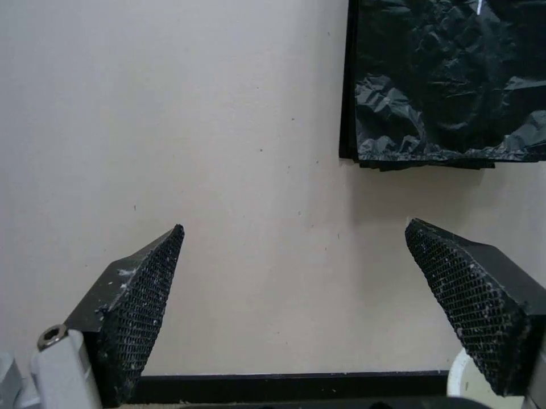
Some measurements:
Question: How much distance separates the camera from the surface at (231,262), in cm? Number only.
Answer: 57.0

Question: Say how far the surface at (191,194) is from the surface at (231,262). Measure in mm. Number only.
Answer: 130

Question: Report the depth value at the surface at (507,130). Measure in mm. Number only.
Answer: 400

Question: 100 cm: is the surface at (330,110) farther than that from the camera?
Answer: no

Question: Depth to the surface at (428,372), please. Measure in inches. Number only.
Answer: 23.2

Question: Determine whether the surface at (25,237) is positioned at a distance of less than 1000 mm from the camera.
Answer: yes

